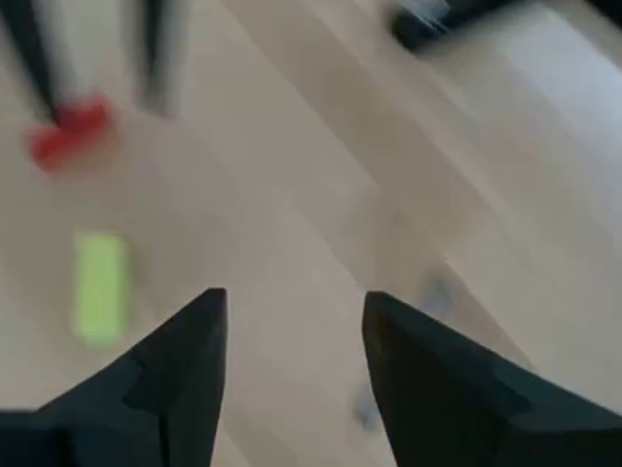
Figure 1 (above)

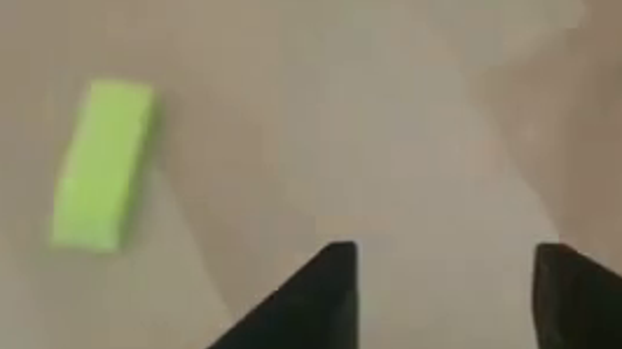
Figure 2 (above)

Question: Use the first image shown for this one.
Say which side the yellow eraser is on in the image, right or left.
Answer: left

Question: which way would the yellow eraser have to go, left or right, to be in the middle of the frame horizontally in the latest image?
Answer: right

